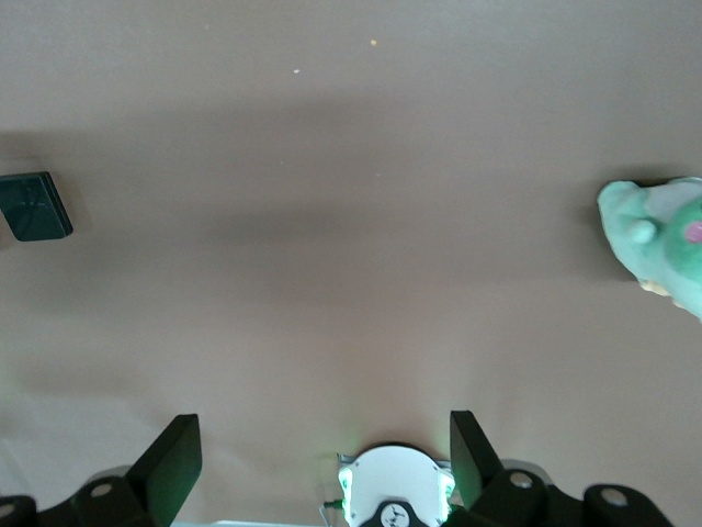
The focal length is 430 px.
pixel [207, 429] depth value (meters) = 0.698
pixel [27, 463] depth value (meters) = 0.790
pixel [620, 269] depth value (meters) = 0.500
